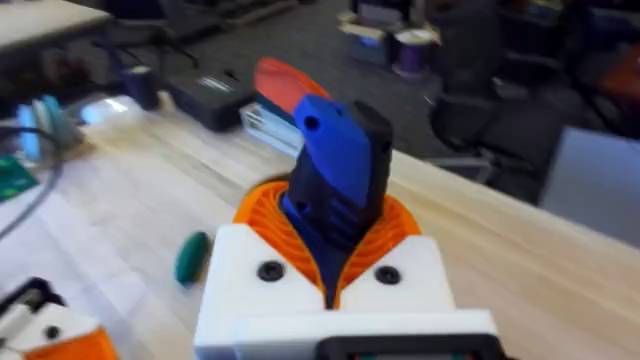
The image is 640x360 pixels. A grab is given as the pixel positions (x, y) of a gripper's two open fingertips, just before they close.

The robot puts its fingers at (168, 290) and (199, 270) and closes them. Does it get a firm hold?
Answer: No

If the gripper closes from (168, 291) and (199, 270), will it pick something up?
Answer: No

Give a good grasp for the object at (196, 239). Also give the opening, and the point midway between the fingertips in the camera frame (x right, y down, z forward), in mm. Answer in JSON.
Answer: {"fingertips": [[171, 261], [215, 253]], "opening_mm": 66, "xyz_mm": [-197, 126, 553]}

